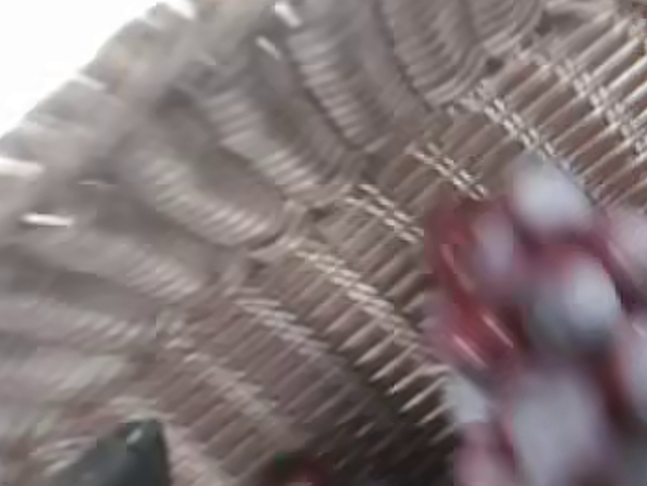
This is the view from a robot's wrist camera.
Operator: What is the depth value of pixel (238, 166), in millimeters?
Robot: 218mm
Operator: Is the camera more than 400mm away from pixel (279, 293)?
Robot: no
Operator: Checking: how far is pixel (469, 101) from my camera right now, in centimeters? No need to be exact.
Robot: 25cm
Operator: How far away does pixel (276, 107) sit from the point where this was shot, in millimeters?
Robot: 209mm
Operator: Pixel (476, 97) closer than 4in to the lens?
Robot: no
